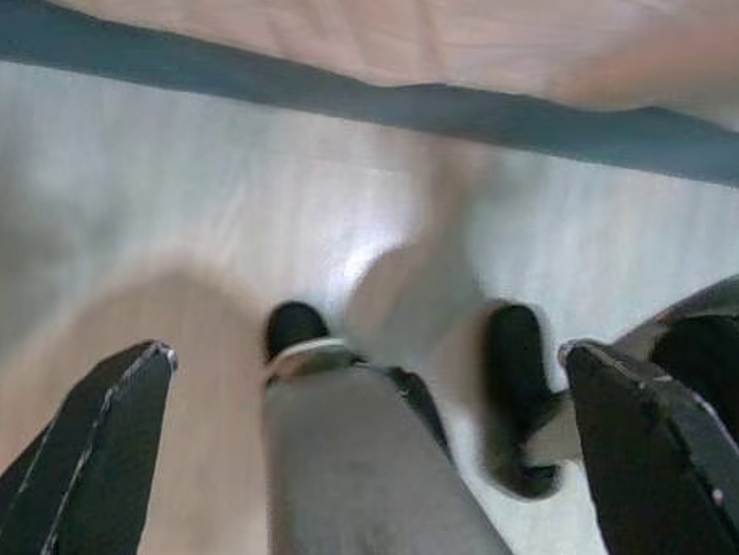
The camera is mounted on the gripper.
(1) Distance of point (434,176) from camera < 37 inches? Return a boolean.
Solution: True
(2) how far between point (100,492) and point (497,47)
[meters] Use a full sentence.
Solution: Taking depth into account, point (100,492) and point (497,47) are 0.364 meters apart.
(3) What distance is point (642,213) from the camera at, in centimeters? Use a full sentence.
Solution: The z-distance from the camera to point (642,213) is 70.8 centimeters.
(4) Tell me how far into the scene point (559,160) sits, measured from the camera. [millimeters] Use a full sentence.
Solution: Seen from the camera, point (559,160) lies at a depth of 690 millimeters.
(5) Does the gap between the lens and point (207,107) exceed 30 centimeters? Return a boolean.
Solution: True
